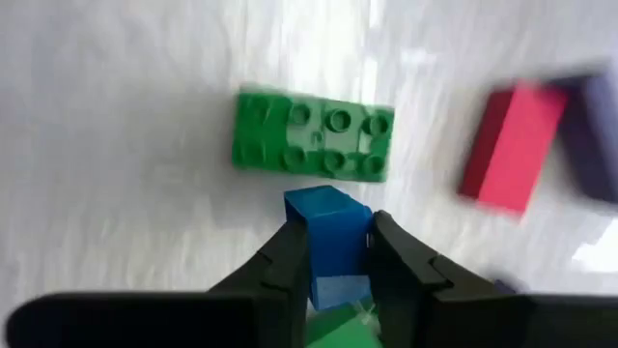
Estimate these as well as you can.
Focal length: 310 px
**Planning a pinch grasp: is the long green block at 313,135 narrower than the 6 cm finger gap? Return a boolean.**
true

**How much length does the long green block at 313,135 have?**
6.1 cm end to end.

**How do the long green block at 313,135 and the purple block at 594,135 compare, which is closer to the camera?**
The long green block is closest.

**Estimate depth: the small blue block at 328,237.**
The small blue block at 328,237 sits about 9.2 cm away.

